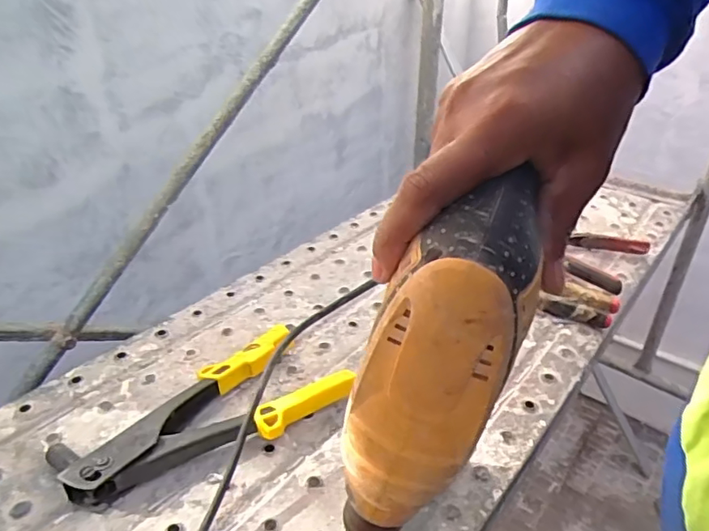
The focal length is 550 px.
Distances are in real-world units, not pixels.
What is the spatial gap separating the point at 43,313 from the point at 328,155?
64.5 cm

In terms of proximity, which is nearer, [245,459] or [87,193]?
[245,459]

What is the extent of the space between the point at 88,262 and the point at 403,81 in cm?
86.6

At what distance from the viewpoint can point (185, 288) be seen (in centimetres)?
101.5

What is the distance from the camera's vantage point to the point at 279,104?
3.345ft

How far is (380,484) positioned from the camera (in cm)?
24.2

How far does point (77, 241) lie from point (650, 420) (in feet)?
5.691

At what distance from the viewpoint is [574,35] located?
22.8 cm

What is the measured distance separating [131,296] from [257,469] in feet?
1.804

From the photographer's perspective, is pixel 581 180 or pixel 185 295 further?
pixel 185 295

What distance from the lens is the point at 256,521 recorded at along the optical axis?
42.2 cm

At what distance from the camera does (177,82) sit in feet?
2.743

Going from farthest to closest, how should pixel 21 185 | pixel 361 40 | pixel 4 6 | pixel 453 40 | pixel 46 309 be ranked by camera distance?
pixel 453 40 > pixel 361 40 > pixel 46 309 > pixel 21 185 > pixel 4 6

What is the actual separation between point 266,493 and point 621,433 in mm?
1604

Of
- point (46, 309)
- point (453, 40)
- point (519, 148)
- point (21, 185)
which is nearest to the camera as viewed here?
point (519, 148)

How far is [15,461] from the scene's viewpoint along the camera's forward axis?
0.467m

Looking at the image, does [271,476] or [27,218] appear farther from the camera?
[27,218]

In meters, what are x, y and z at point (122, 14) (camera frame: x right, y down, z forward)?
(-0.311, -0.338, 0.733)

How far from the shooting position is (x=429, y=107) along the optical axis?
1.224 m

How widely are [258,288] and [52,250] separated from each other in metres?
0.320

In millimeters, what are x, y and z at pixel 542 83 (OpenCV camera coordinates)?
(75, -73, 217)

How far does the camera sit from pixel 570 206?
237 mm

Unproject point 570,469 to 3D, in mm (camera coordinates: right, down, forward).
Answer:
(627, 593, 1581)
